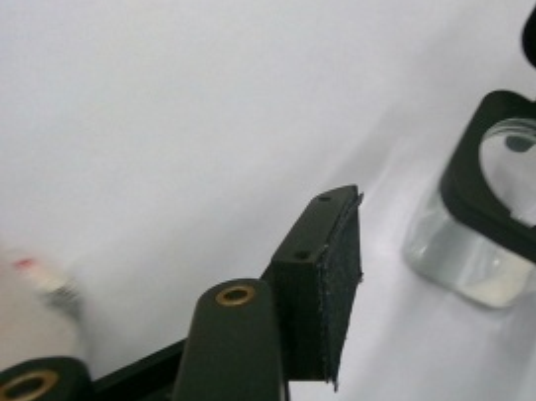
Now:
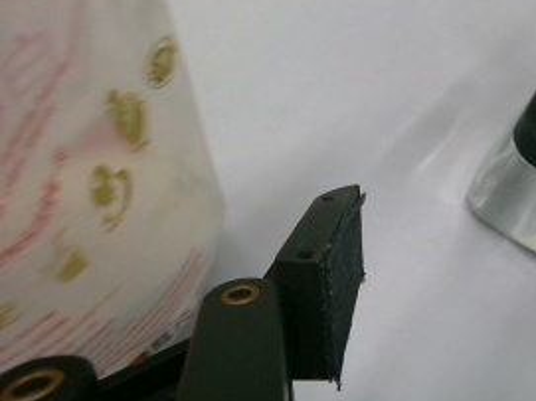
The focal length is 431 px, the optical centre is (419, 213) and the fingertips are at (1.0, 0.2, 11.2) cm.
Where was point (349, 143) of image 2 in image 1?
[267, 197]
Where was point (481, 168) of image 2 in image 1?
[416, 215]
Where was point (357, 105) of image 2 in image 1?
[275, 151]
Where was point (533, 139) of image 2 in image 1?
[460, 196]
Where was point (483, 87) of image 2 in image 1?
[419, 114]
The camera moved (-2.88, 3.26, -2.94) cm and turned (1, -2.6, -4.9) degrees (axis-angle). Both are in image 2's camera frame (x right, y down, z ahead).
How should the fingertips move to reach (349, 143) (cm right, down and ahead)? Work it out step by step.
In image 1: (267, 197)
Lens distortion: small
With the camera's turn undone = (267, 197) rotated by (-1, 2.6, 4.9) degrees = (290, 193)
Disparity in x = 290 - 349 = -59 px
Pixels from centre = 290 - 419 = -129 px
Depth = (focal length × move right - pixels from centre × move ahead) / disparity = (431 × (-2.88) - (-129) × (-2.94)) / (-59) = (-1241.28 - 379.26) / (-59) = -1620.54 / (-59) = 27.5 cm
Right of the camera = (x - centre x) × depth / focal length = (349 - 419) × 27.5 / 431 = -4.5 cm
Down from the camera = (y - centre y) × depth / focal length = (143 - 213) × 27.5 / 431 = -4.5 cm
From the fingertips = (right, down, depth) - fingertips = (-4.5, -4.5, 27.5) - (1.0, 0.2, 11.2) = (-5.5, -4.7, 16.3) cm
Between the fingers? no
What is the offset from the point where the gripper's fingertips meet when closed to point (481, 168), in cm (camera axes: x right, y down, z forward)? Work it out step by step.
In image 1: (416, 215)
Lens distortion: small
With the camera's turn undone = (416, 215) rotated by (-1, 2.6, 4.9) degrees = (435, 223)
Disparity in y = 223 - 168 = 55 px
Pixels from centre = 223 - 213 = 10 px
Depth = (focal length × move down - pixels from centre × move ahead) / disparity = (431 × 3.26 - 10 × (-2.94)) / 55 = (1405.06 - (-29.4)) / 55 = 1434.46 / 55 = 26.1 cm
Right of the camera = (x - centre x) × depth / focal length = (481 - 419) × 26.1 / 431 = 3.8 cm
Down from the camera = (y - centre y) × depth / focal length = (168 - 213) × 26.1 / 431 = -2.7 cm
From the fingertips = (right, down, depth) - fingertips = (3.8, -2.7, 26.1) - (1.0, 0.2, 11.2) = (2.8, -2.9, 14.9) cm
Between the fingers? no
